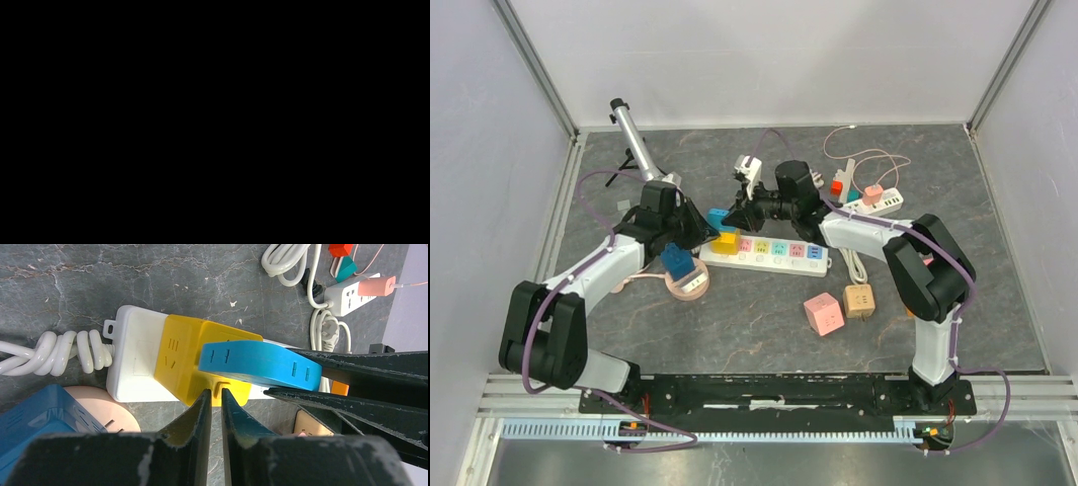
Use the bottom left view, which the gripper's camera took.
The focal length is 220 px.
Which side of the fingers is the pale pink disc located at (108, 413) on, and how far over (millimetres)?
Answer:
left 85
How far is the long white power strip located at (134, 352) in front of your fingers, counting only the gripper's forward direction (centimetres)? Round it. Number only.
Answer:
4
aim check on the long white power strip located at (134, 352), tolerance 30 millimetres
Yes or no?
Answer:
No
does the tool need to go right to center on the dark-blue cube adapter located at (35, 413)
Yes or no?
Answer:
No
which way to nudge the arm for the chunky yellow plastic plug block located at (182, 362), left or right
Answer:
left
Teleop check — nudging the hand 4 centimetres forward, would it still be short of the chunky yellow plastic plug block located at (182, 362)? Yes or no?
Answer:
No
